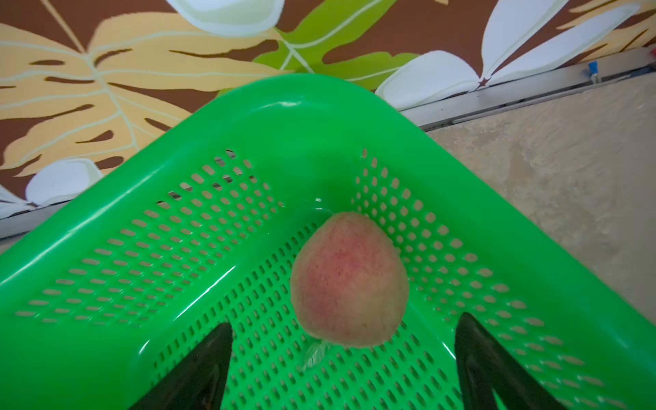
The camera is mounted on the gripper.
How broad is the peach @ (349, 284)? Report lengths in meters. 0.062 m.
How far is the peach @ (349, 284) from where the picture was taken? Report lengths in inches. 4.3 in.
